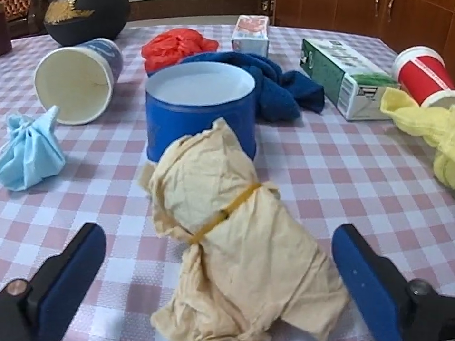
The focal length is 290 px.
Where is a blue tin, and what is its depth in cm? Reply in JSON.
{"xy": [201, 111], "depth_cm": 15.5}
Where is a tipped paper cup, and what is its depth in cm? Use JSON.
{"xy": [80, 78], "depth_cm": 21.5}
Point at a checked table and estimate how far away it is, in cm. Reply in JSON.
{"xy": [343, 173], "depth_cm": 18.4}
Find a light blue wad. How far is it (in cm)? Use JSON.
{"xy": [27, 149], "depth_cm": 16.4}
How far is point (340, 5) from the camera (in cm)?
134.2
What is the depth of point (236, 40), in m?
0.263
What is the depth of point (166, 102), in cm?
15.9
